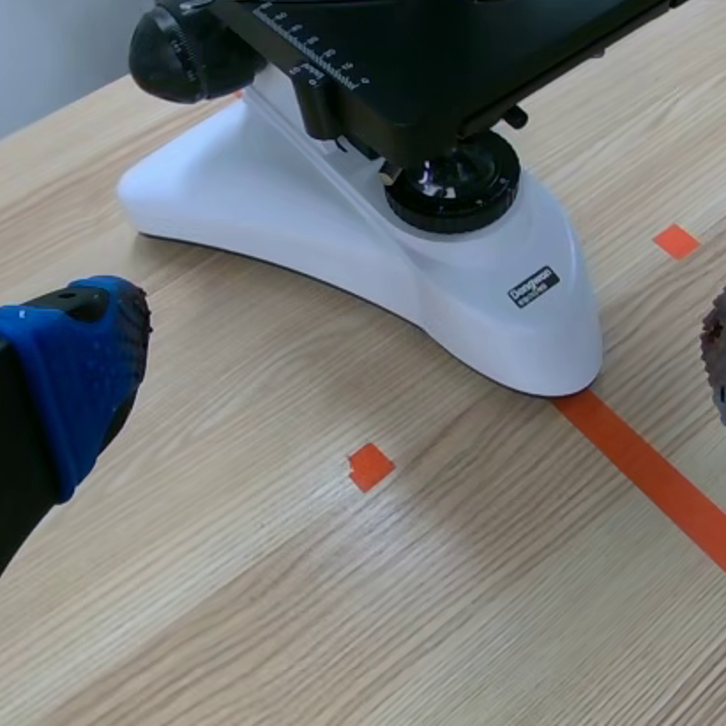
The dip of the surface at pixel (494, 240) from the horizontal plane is 36 degrees.
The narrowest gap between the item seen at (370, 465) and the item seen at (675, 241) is 19.4 cm.
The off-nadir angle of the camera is 32 degrees.
